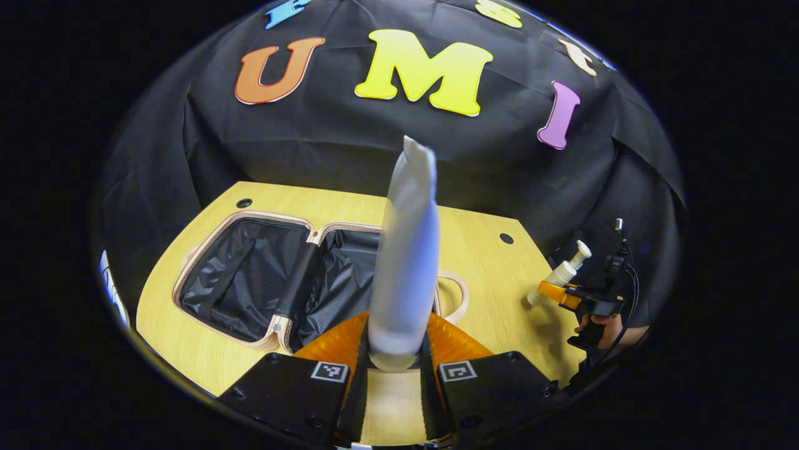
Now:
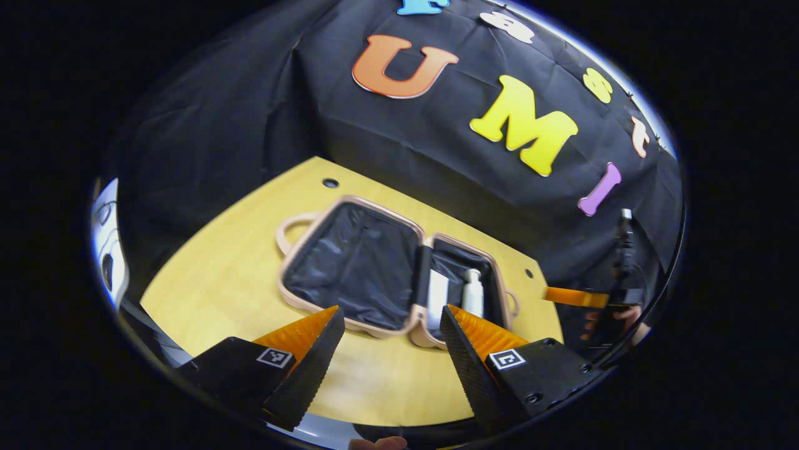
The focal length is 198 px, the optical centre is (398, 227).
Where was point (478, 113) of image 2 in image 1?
[360, 78]
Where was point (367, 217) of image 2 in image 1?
[258, 228]
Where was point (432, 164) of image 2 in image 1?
[333, 148]
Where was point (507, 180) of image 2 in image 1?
[427, 135]
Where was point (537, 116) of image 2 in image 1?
[430, 55]
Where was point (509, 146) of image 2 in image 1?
[411, 97]
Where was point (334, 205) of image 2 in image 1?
[223, 225]
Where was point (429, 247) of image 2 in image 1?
[314, 243]
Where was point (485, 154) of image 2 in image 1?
[387, 116]
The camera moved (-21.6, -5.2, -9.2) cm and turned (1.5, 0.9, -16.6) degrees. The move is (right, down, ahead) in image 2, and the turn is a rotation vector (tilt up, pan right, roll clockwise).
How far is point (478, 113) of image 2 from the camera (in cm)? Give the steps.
In image 1: (360, 78)
Lens distortion: too large to triangulate
Estimated depth ≈ 45.6 cm
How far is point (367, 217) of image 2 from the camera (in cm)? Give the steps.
In image 1: (258, 228)
Lens distortion: too large to triangulate
Estimated depth ≈ 42.3 cm
